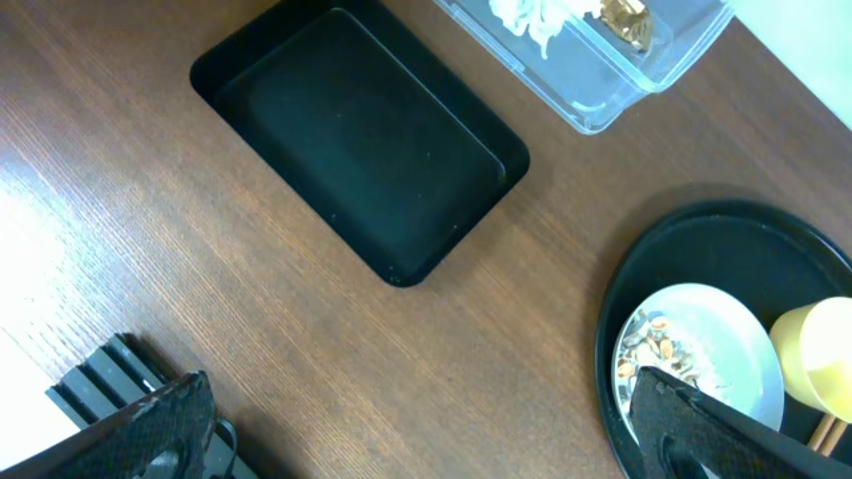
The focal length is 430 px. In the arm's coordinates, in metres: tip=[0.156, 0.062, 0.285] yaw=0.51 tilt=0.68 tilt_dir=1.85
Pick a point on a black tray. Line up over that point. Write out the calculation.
Black tray: pixel (370, 128)
Where the gripper would land: (361, 345)
Offset right in the image ≈ -0.001 m
Offset up in the image ≈ 0.206 m
Image right, in the arm's axes = (cos(yaw), sin(yaw)) = (cos(0.51), sin(0.51)) = (0.873, 0.488)
Image up, in the arm's axes = (-sin(yaw), cos(yaw)) = (-0.488, 0.873)
Move = offset right × image right + offset up × image up = -0.001 × (0.873, 0.488) + 0.206 × (-0.488, 0.873) = (-0.101, 0.179) m
New position = tip + move = (0.156, 0.062) + (-0.101, 0.179) = (0.055, 0.241) m
Length of the move = √((-0.101)² + 0.179²) = 0.206 m
Lined up before moving (within 0.02 m)? 0.206 ≥ 0.02, so no
